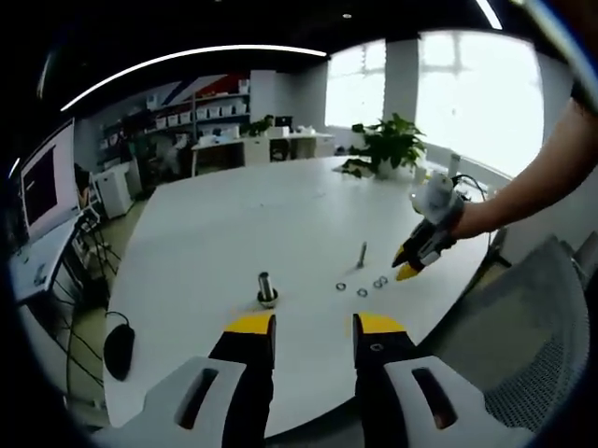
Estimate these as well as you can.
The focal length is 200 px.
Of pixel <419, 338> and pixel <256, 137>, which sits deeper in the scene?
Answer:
Pixel <256, 137>.
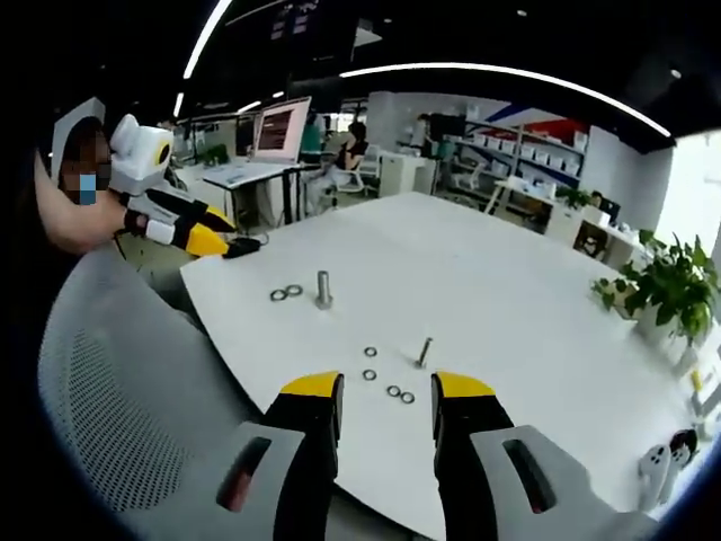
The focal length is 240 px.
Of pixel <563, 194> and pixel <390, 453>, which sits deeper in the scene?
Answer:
Pixel <563, 194>.
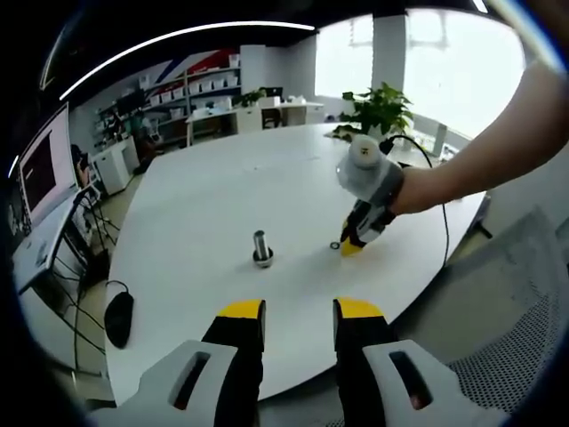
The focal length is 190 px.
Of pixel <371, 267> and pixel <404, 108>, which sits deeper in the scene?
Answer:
Pixel <404, 108>.
